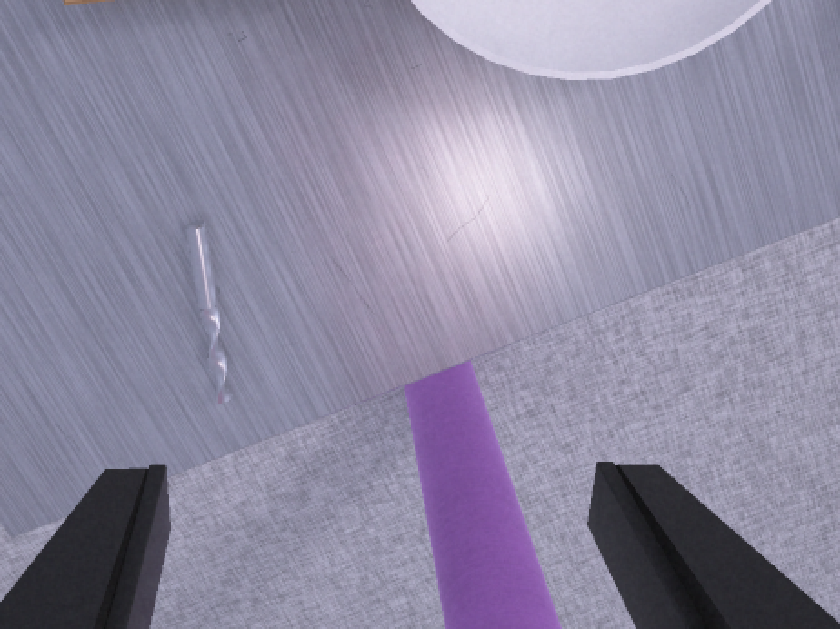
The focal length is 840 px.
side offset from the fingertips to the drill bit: Left by 5.6 cm
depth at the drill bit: 40.2 cm
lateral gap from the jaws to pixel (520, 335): Right by 9.8 cm
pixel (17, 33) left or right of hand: Left
